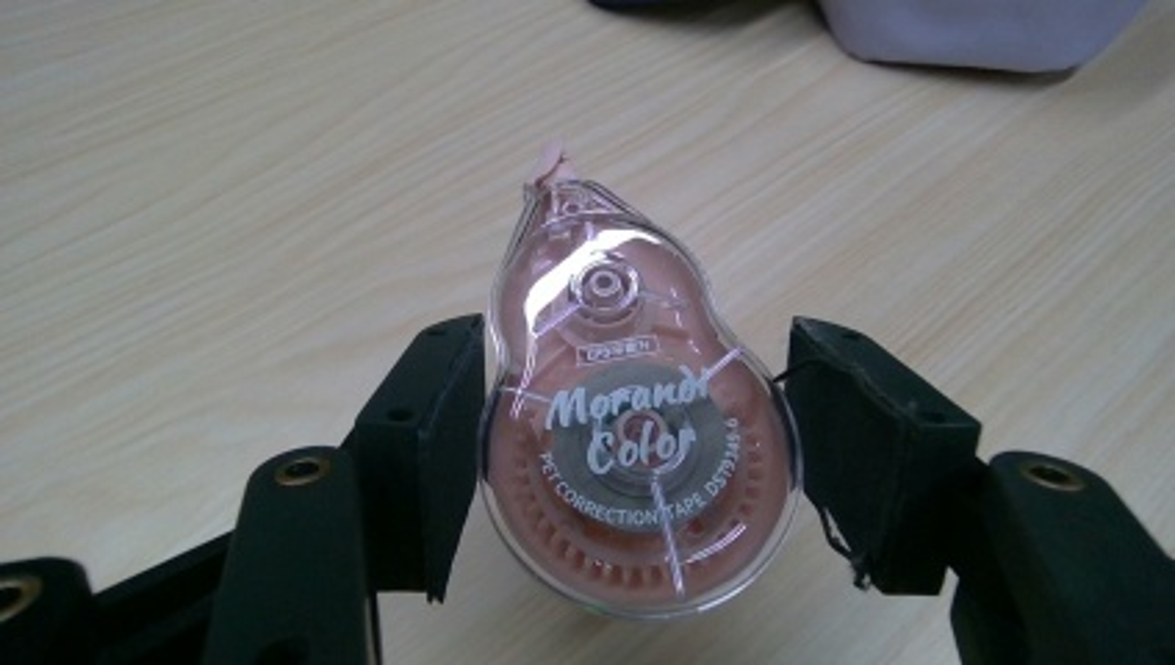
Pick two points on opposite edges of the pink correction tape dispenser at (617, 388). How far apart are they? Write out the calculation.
Physical size ≈ 4.1 cm
Opposite edges: (483, 473), (722, 323)
Apparent size = √((722 − 483)² + (473 − 323)²) = 282 px
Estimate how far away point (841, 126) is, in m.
0.227
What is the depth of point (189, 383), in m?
0.172
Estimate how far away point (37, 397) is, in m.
0.171
